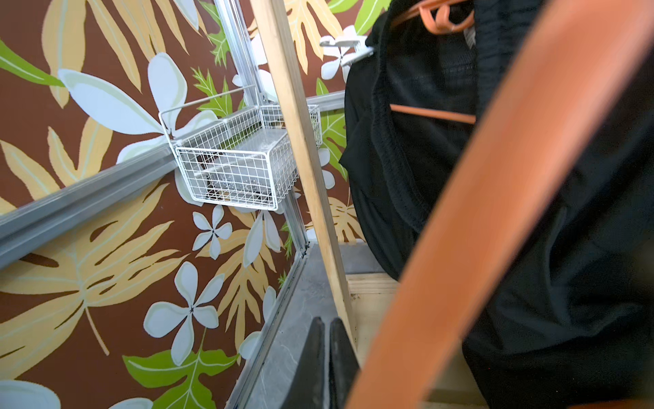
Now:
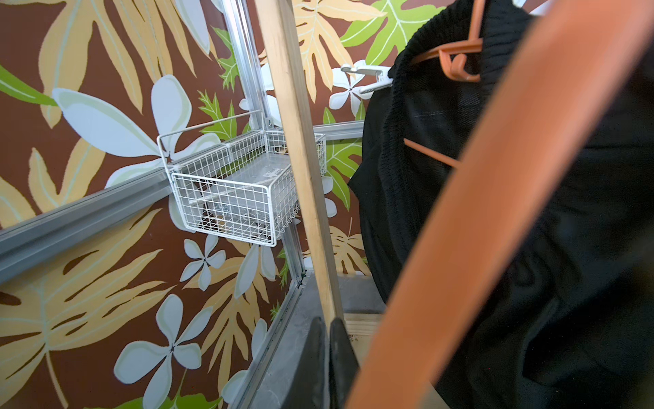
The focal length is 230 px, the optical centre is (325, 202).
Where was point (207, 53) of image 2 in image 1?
[197, 29]
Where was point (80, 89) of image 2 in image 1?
[82, 70]
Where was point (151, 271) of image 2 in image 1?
[165, 240]
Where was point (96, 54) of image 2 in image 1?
[92, 34]
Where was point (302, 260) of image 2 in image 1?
[305, 232]
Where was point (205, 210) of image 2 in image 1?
[210, 181]
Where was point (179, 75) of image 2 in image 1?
[172, 52]
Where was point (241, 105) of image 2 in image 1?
[234, 81]
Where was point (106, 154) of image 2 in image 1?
[114, 132]
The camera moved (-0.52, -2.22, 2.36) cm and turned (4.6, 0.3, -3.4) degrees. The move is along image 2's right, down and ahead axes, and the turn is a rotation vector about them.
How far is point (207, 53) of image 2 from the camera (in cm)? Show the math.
Same point in image 1: (197, 29)
Lens distortion: small, but non-square pixels can throw off triangulation
Depth ~ 41.2 cm
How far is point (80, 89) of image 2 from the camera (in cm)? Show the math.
Same point in image 1: (82, 70)
Lens distortion: small, but non-square pixels can throw off triangulation
Depth ~ 24.4 cm
